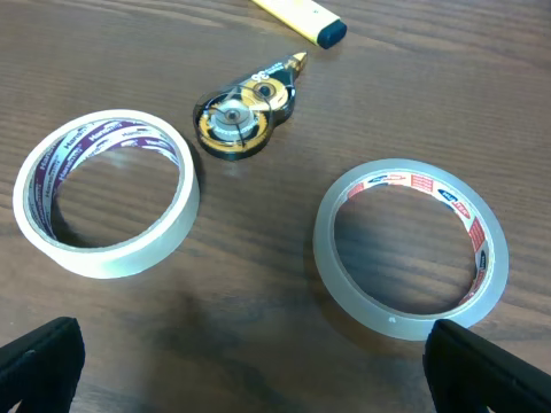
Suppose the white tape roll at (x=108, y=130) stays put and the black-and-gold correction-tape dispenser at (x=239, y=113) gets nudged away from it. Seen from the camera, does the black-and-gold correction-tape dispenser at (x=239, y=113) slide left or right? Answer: Right
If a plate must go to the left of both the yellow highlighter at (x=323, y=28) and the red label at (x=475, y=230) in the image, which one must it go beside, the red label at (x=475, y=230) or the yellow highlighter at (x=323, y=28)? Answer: The yellow highlighter
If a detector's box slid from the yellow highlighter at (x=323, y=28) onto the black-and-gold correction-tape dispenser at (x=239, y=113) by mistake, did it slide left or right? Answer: Left
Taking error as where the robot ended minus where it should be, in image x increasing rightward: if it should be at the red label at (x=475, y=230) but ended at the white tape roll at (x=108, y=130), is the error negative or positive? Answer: Negative
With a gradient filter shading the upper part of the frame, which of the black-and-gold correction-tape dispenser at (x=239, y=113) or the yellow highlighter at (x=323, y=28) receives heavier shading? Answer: The yellow highlighter
